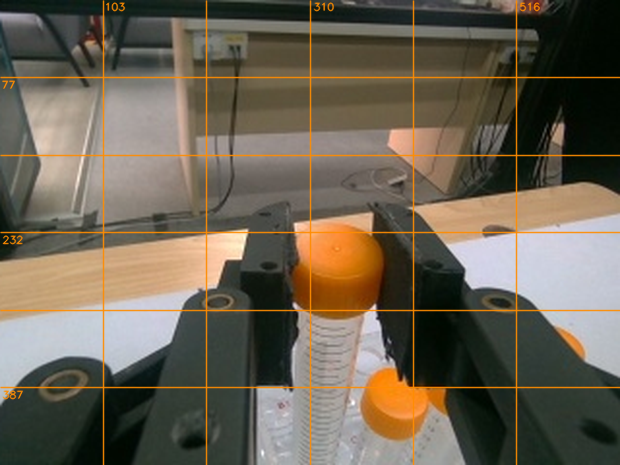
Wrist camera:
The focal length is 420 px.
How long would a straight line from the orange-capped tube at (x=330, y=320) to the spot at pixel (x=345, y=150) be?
The segment joining the orange-capped tube at (x=330, y=320) and the spot at pixel (x=345, y=150) has a length of 2.28 m.
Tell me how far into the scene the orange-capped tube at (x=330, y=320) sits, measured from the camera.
From where the picture was taken, the orange-capped tube at (x=330, y=320) is about 0.10 m away.
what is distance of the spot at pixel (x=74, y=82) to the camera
The photo places the spot at pixel (x=74, y=82) at a depth of 2.90 m.
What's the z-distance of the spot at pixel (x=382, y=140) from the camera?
Looking through the camera, the spot at pixel (x=382, y=140) is about 2.51 m away.
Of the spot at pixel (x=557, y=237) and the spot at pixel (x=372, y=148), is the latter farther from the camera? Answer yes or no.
yes
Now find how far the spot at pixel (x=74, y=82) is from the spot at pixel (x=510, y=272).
The spot at pixel (x=510, y=272) and the spot at pixel (x=74, y=82) are 3.31 m apart.
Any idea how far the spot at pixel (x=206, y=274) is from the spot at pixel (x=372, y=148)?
A string stretched from the spot at pixel (x=206, y=274) to the spot at pixel (x=372, y=148) would measure 2.13 m.
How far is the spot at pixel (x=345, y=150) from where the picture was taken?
In camera coordinates, the spot at pixel (x=345, y=150) has a depth of 2.33 m.
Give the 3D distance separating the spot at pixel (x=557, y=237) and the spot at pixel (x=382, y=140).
distance from the spot at pixel (x=557, y=237) to the spot at pixel (x=382, y=140) is roughly 2.12 m
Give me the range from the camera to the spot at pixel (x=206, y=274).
As far as I can tell, the spot at pixel (x=206, y=274) is 0.38 m from the camera.
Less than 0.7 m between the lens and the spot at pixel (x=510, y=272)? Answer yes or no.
yes
